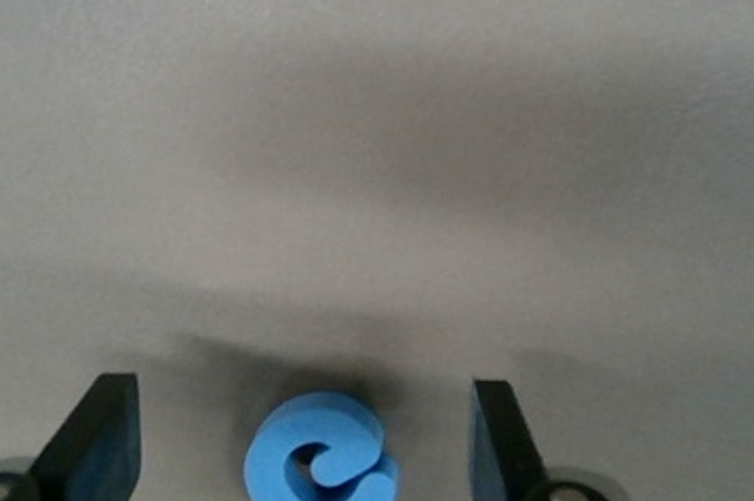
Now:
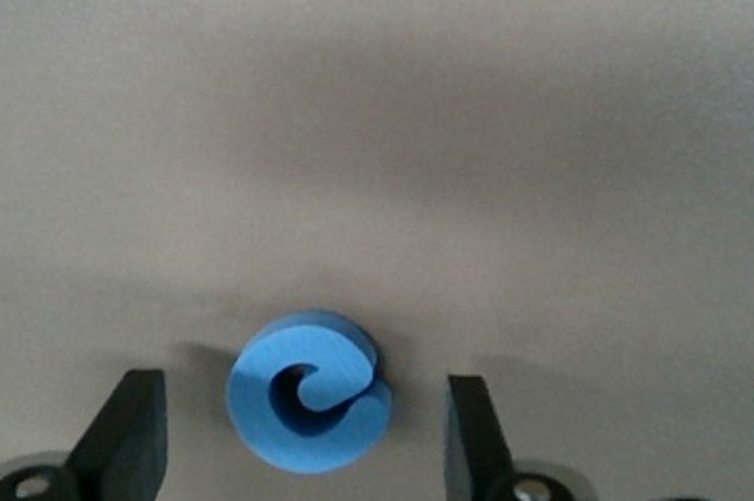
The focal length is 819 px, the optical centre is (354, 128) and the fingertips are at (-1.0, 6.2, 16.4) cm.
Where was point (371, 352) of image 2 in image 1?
[379, 431]
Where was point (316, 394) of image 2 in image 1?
[327, 470]
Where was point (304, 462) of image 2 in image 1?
out of view
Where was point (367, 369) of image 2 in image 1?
[375, 447]
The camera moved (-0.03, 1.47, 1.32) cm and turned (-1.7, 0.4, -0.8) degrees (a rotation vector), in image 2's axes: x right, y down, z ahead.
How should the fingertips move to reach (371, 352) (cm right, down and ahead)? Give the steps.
Match in image 1: (379, 431)
Lens distortion: small
Without the rotation = (379, 431) rotated by (1.7, -0.4, 0.8) degrees = (369, 404)
Disparity in y = 404 - 352 = 52 px
Pixels from centre = 404 - 128 = 276 px
Depth = (focal length · move down - pixels from centre · move ahead) / disparity = (819 · 1.47 - 276 · 1.32) / 52 = (1203.93 - 364.32) / 52 = 839.61 / 52 = 16.1 cm
Right of the camera = (x - centre x) · depth / focal length = (371 - 354) · 16.1 / 819 = 0.3 cm
Down from the camera = (y - centre y) · depth / focal length = (352 - 128) · 16.1 / 819 = 4.4 cm
From the fingertips = (right, down, depth) - fingertips = (0.3, 4.4, 16.1) - (-1.0, 6.2, 16.4) = (1.3, -1.8, -0.3) cm
Between the fingers? no
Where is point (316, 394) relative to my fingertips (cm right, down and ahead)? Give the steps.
Match in image 1: (327, 470)
Lens distortion: small
Without the rotation = (327, 470) rotated by (1.7, -0.4, 0.8) degrees = (317, 441)
Disparity in y = 441 - 394 = 47 px
Pixels from centre = 441 - 128 = 313 px
Depth = (focal length · move down - pixels from centre · move ahead) / disparity = (819 · 1.47 - 313 · 1.32) / 47 = (1203.93 - 413.16) / 47 = 790.77 / 47 = 16.8 cm
Right of the camera = (x - centre x) · depth / focal length = (316 - 354) · 16.8 / 819 = -0.8 cm
Down from the camera = (y - centre y) · depth / focal length = (394 - 128) · 16.8 / 819 = 5.5 cm
From the fingertips = (right, down, depth) - fingertips = (-0.8, 5.5, 16.8) - (-1.0, 6.2, 16.4) = (0.2, -0.7, 0.4) cm
Between the fingers? yes
